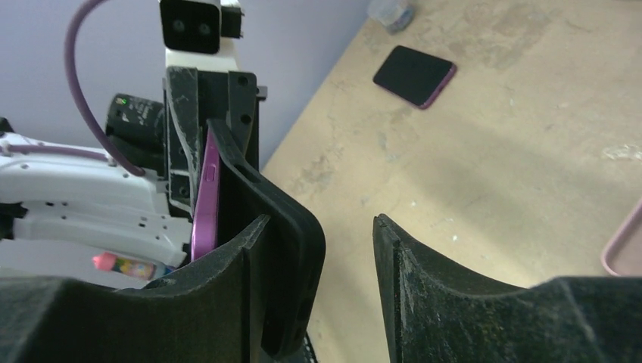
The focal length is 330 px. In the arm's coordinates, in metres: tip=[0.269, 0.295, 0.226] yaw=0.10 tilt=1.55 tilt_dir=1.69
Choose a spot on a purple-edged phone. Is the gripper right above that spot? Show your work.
Purple-edged phone: pixel (206, 211)
Spot straight below the gripper: (323, 220)
Error right in the image ≈ -0.018 m
Error up in the image ≈ -0.007 m (measured in the arm's xy plane; from this camera angle, the point appears above the landing spot)
Image right, in the arm's axes = (cos(yaw), sin(yaw)) = (cos(0.10), sin(0.10)) = (0.995, 0.100)
Image up, in the arm's axes = (-sin(yaw), cos(yaw)) = (-0.100, 0.995)
Move = error right · image right + error up · image up = -0.018 · (0.995, 0.100) + (-0.007) · (-0.100, 0.995) = (-0.017, -0.009) m
Goal = tip + move = (0.269, 0.295) + (-0.017, -0.009) = (0.252, 0.286) m
Length of the move = √((-0.017)² + (-0.009)²) = 0.019 m
Lined up (within 0.02 m)? 0.019 < 0.02, so yes
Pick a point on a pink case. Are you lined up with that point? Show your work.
Pink case: pixel (622, 249)
Spot straight below the gripper: (323, 220)
Error right in the image ≈ 0.081 m
Error up in the image ≈ 0.024 m (measured in the arm's xy plane; from this camera angle, the point appears below the landing spot)
Image right, in the arm's axes = (cos(yaw), sin(yaw)) = (cos(0.10), sin(0.10)) = (0.995, 0.100)
Image up, in the arm's axes = (-sin(yaw), cos(yaw)) = (-0.100, 0.995)
Move = error right · image right + error up · image up = 0.081 · (0.995, 0.100) + 0.024 · (-0.100, 0.995) = (0.078, 0.032) m
Goal = tip + move = (0.269, 0.295) + (0.078, 0.032) = (0.347, 0.327) m
Length of the move = √(0.078² + 0.032²) = 0.084 m
Lined up (within 0.02 m)? 0.084 ≥ 0.02, so no
